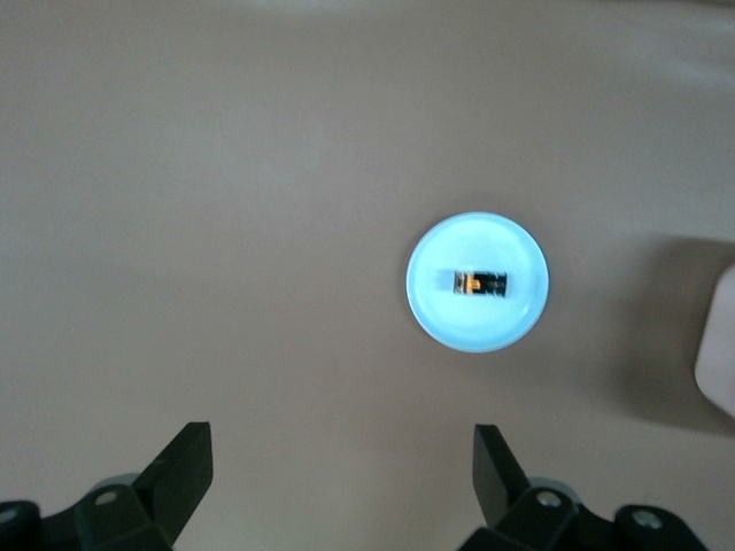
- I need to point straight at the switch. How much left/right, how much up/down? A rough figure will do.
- 6 inches right / 1 inch up.
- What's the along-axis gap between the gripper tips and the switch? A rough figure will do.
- 16 inches.
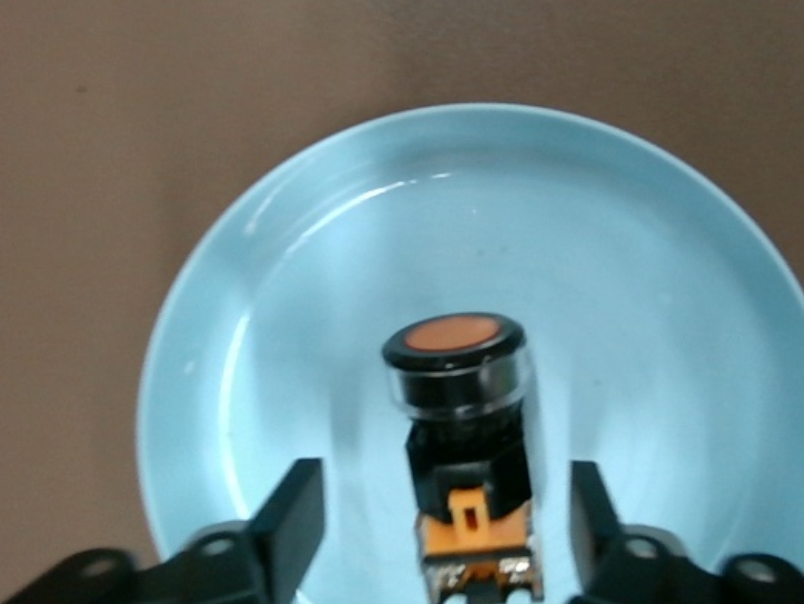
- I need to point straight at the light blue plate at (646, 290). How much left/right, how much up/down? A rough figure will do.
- 2 inches right / 2 inches up.
